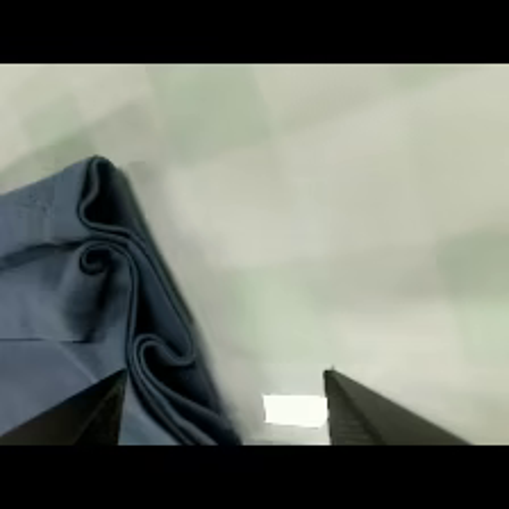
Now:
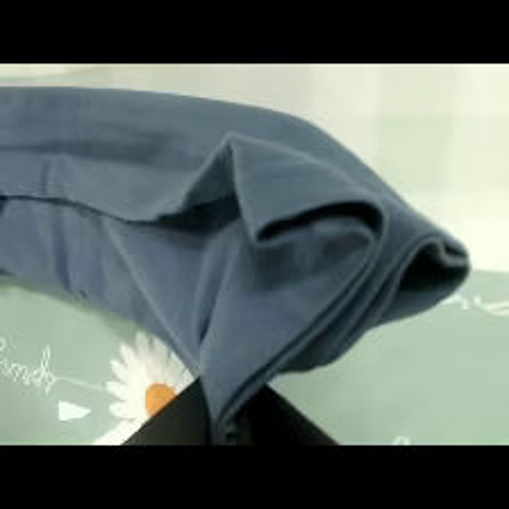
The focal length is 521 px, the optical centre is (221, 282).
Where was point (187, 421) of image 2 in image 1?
on the gripper
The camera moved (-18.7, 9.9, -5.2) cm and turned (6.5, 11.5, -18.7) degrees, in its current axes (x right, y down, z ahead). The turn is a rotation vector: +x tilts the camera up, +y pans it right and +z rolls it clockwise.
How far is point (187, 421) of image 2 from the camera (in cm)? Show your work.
Same point in image 1: it moves with the camera, so can't triangulate
Estimated depth ≈ 14.6 cm
